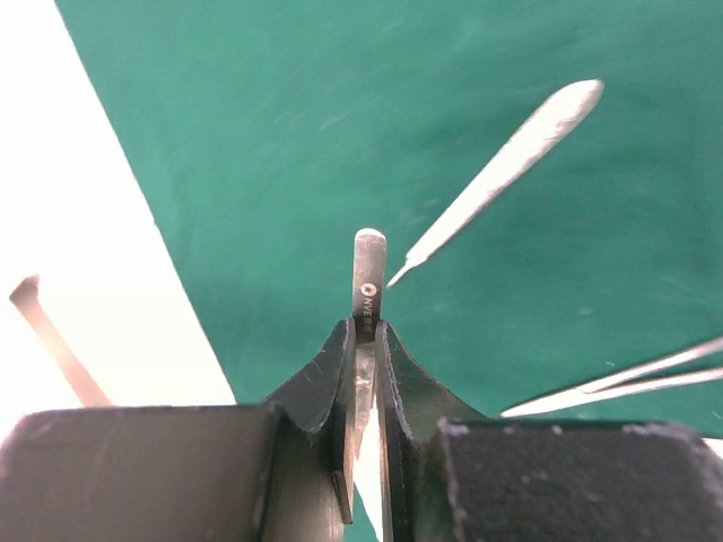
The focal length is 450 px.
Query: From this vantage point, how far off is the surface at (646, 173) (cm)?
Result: 15.4
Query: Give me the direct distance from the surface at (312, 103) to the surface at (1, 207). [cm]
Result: 36.7
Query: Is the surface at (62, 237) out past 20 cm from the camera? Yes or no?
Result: yes
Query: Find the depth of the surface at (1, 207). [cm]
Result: 40.2
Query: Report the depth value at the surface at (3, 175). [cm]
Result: 37.5
